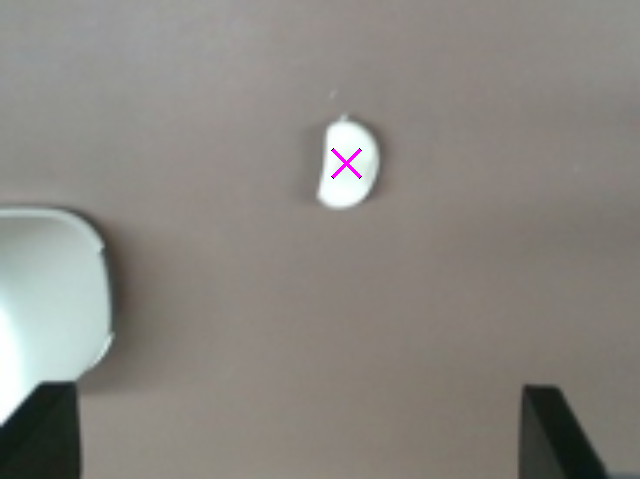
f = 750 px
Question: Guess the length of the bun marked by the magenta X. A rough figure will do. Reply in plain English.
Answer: It's about 0.07m long.

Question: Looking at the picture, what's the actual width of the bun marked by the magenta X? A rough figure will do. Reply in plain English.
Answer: I'd say 0.04m.

